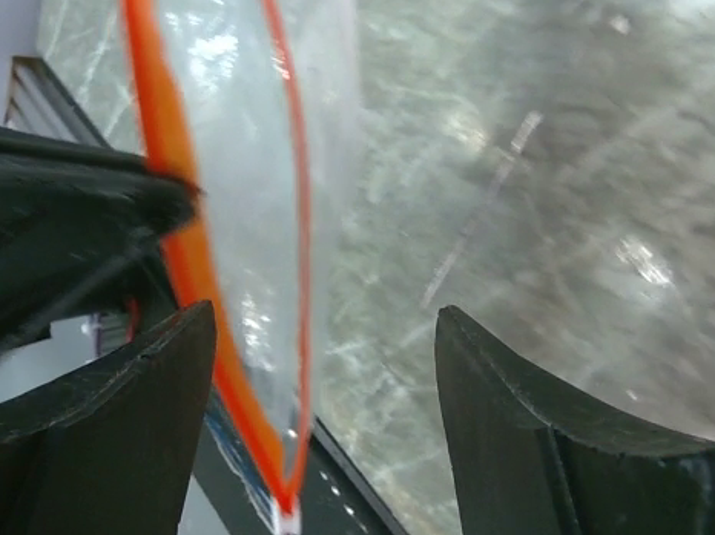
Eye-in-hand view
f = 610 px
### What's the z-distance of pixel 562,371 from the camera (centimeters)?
roughly 24.8 cm

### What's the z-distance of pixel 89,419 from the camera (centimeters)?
roughly 7.9 cm

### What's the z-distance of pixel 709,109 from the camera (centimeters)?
roughly 19.8 cm

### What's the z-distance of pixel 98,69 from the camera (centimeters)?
roughly 49.4 cm

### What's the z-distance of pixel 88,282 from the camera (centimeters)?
roughly 15.3 cm

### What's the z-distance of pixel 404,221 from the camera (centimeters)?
roughly 29.3 cm

